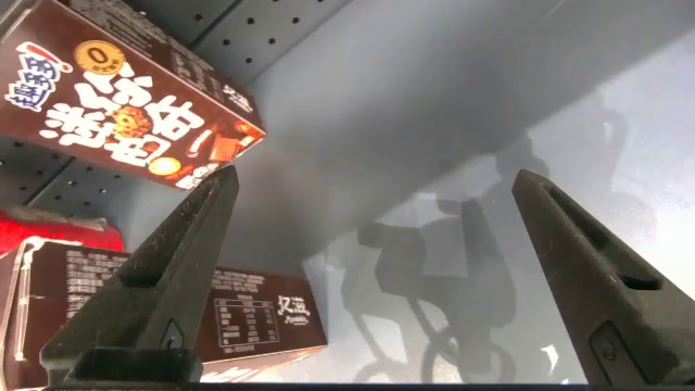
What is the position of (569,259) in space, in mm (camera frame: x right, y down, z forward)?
(58, 16, 94)

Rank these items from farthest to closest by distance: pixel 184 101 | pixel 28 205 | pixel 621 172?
pixel 28 205 > pixel 184 101 > pixel 621 172

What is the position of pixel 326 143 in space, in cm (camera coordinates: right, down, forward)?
(-1.6, -3.6, 24.8)

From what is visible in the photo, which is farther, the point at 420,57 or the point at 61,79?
the point at 420,57

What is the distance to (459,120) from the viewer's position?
0.692 ft

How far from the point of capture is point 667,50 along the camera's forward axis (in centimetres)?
17.4

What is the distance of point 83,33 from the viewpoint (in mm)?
167

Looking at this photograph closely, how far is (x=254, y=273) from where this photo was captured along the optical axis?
0.183m

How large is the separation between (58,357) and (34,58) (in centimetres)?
17.0

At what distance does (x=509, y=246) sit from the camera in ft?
0.595

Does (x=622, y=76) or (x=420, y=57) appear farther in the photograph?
(x=420, y=57)

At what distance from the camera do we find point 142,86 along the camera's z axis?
0.199 m

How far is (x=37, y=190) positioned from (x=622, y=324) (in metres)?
0.393

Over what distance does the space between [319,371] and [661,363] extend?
17.3 cm

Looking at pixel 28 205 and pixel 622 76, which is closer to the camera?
pixel 622 76

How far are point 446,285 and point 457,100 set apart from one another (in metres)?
0.108

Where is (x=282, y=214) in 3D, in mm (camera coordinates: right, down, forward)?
(-46, 12, 248)

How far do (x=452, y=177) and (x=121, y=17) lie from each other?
198 mm

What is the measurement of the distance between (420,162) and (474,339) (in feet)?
0.329

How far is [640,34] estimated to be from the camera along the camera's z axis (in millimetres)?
181

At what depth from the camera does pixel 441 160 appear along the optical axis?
0.209 meters

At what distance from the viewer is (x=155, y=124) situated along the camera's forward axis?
0.222m

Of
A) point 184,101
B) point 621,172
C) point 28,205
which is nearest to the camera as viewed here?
point 621,172
